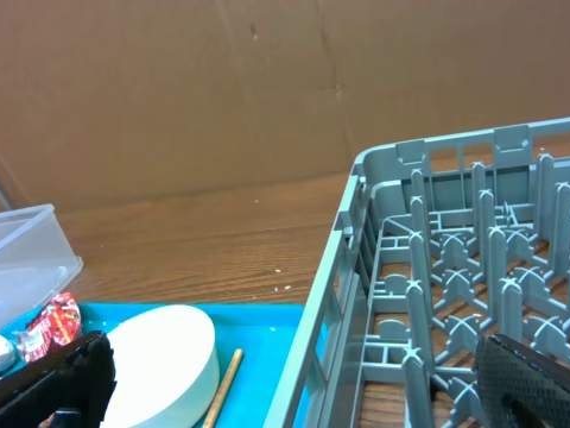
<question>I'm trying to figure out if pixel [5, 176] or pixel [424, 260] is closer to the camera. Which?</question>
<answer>Pixel [424, 260].</answer>
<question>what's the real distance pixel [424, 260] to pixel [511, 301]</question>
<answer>7.7 centimeters.</answer>
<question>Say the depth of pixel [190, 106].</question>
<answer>66.0 centimeters.</answer>
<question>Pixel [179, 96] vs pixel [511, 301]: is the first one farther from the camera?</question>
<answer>Yes.</answer>
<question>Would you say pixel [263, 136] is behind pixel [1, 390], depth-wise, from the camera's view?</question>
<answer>Yes.</answer>
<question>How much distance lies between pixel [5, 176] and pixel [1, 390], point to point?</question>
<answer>105.6 centimeters.</answer>
